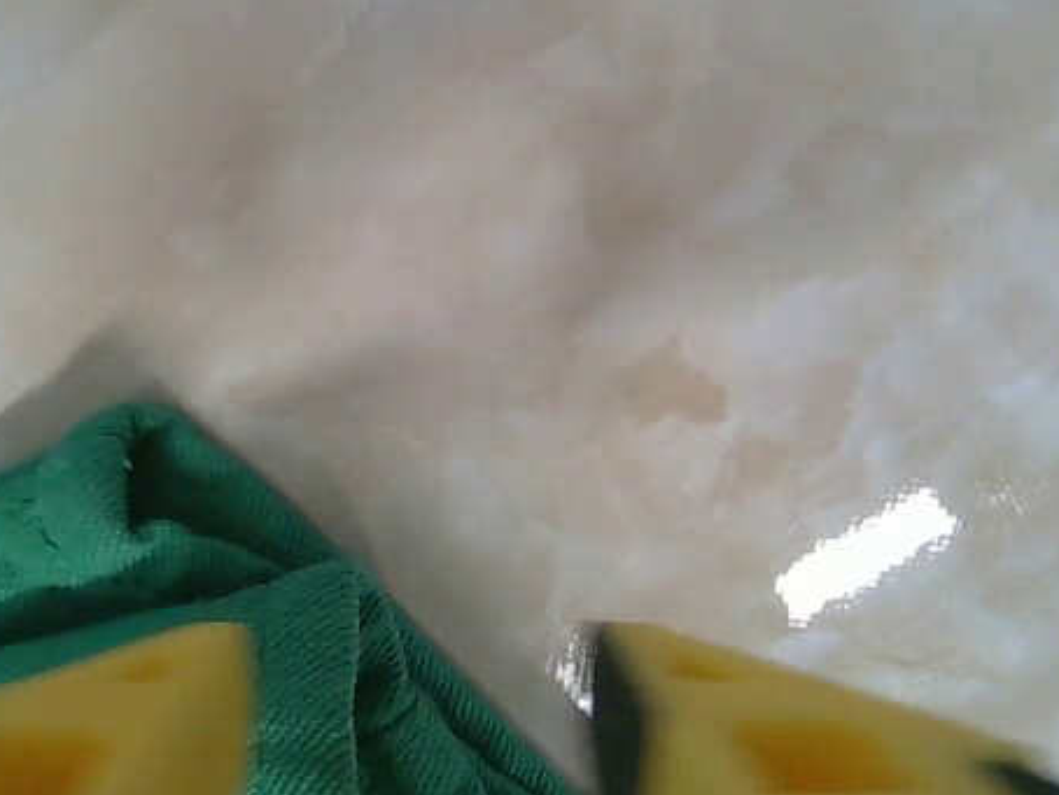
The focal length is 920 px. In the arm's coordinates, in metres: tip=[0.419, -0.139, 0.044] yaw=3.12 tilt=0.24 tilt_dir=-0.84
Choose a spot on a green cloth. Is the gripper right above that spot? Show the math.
Green cloth: pixel (138, 530)
Where the gripper would land: (461, 502)
Gap right in the picture ~ -0.040 m
Gap up in the picture ~ 0.000 m
Picture right, in the arm's axes = (cos(yaw), sin(yaw)) = (cos(3.12), sin(3.12)) = (-1.000, 0.022)
Picture up, in the arm's axes = (-sin(yaw), cos(yaw)) = (-0.022, -1.000)
Move = gap right * picture right + gap up * picture up = -0.040 * (-1.000, 0.022) + 0.000 * (-0.022, -1.000) = (0.040, -0.001) m
New position = tip + move = (0.419, -0.139) + (0.040, -0.001) = (0.459, -0.140) m
Distance to move = sqrt(0.040**2 + (-0.001)**2) = 0.040 m
Lined up (within 0.02 m)? 0.040 >= 0.02, so no
